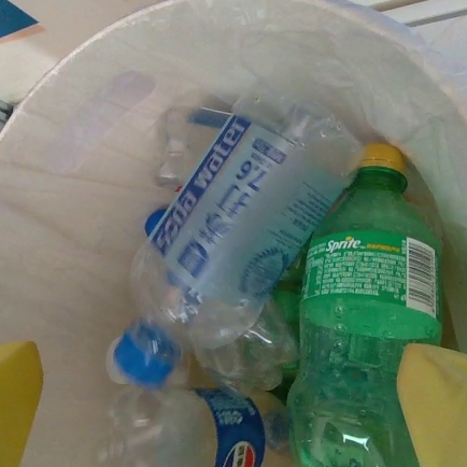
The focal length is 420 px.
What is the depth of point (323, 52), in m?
0.17
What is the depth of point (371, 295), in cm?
17.1
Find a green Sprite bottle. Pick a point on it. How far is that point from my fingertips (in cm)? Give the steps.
Where the fingertips would meet: at (220, 363), depth ≈ 9.4 cm
Green Sprite bottle: at (369, 320), depth ≈ 16.9 cm
Forward = object depth − fingertip depth = 16.9 − 9.4 = 7.5 cm
Right of the fingertips ≈ 6.1 cm
Down from the fingertips ≈ 1.0 cm
Total distance = √(forward² + right² + down²) = √(7.5² + 6.1² + 1.0²) = 9.7 cm
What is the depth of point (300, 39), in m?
0.17
